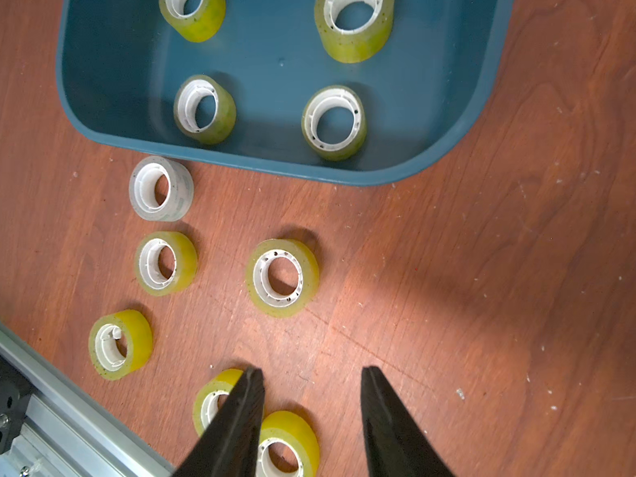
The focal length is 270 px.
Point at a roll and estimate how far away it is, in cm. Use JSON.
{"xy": [127, 323], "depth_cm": 21.6}
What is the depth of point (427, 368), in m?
0.168
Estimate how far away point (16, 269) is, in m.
0.278
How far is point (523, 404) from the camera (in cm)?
15.4
